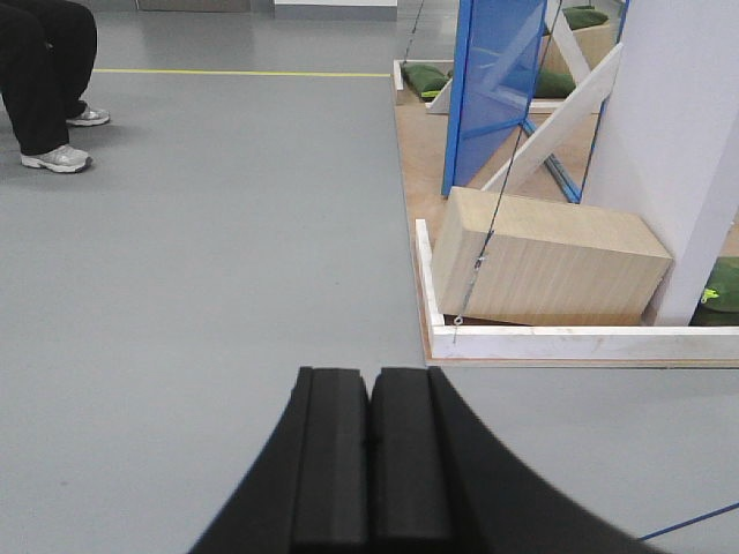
Query: Does the camera see the surface at (166,212) at a greater distance than the surface at (562,137)? Answer yes or no.
Result: Yes.
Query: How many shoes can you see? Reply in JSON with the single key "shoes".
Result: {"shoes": 2}
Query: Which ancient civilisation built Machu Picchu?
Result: The Inca.
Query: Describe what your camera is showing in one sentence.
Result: Black gripper fingers point out over a grey floor, with a wooden box, a blue panel and a white upright panel on a low wooden platform to the right, and a person's legs at the upper left.
Query: Ranking the surface at (460,312) and the surface at (382,230) by distance from the camera, which comes out farther? Tell me briefly.
Result: Looks like the surface at (382,230).
Query: Who's farther from the camera here, the wooden block at (554,271) or the spot at (497,81)? Tell me briefly.
Result: The spot at (497,81), by depth.
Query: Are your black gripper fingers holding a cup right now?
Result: No, they're empty.
Query: Estimate, in the real 3D scene, the distance from the surface at (460,312) to the wooden block at (554,271). Give it in metres. Tell me briefly.
Result: About 0.24 meters apart.
